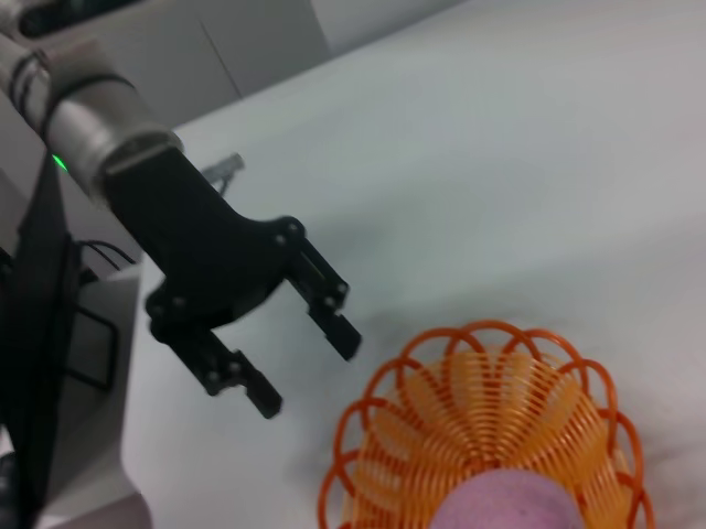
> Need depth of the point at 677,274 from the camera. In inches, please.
13.8 in
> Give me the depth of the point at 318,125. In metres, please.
0.598 m
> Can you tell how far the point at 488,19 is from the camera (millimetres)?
625 mm
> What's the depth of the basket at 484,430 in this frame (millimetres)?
317 mm
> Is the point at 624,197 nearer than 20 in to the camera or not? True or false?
True
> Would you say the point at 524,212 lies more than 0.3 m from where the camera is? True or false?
True
